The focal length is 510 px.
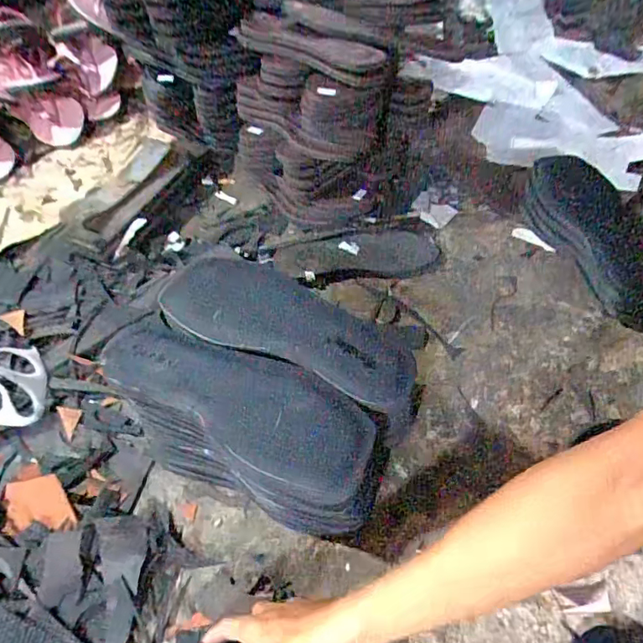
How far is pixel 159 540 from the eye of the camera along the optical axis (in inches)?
20.38

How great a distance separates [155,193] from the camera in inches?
32.33

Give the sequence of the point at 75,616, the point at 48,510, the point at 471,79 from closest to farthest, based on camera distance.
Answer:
1. the point at 75,616
2. the point at 48,510
3. the point at 471,79

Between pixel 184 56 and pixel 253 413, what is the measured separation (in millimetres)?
568

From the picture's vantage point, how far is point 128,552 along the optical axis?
0.50 metres

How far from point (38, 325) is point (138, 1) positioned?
0.48 meters

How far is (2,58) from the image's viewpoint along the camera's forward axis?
39.05 inches

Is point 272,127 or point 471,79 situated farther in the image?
point 471,79

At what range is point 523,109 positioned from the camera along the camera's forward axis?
3.013 ft

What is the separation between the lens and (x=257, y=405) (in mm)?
574

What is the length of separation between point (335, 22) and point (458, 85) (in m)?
0.29

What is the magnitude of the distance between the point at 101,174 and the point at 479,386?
74.8cm

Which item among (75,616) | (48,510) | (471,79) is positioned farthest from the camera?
(471,79)

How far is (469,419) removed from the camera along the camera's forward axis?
1.929 feet

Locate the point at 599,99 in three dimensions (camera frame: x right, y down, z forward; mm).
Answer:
(494, -383, 928)

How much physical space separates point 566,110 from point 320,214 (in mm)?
490

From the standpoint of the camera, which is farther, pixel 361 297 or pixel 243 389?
pixel 361 297

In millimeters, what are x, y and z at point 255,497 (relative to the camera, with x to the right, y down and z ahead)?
(-72, 198, 545)

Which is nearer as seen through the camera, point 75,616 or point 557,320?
point 75,616

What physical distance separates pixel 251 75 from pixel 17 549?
65.9 cm

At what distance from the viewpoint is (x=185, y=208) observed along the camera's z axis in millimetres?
825

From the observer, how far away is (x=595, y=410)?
57.6cm

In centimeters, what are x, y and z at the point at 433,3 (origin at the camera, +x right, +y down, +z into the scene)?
(18.6, -50.3, 88.7)
